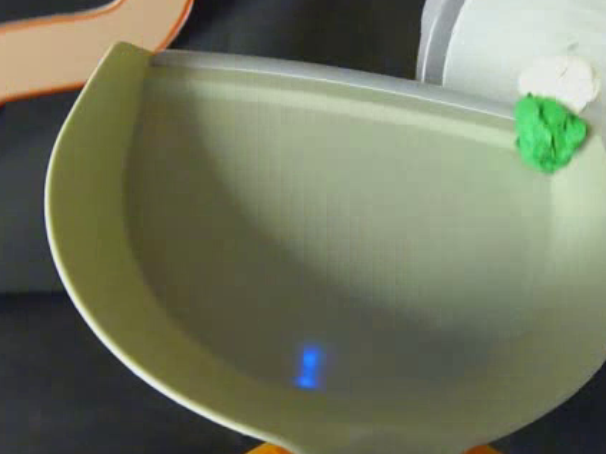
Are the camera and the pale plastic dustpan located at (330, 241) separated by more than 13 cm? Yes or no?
Yes
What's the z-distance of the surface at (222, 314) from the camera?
15.4 cm
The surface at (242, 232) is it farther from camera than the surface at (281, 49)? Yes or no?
No
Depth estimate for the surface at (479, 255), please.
16.9 cm
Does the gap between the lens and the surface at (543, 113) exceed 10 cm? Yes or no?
Yes
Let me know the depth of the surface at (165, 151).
16.8 cm
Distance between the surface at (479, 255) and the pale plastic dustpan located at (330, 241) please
5.9 cm
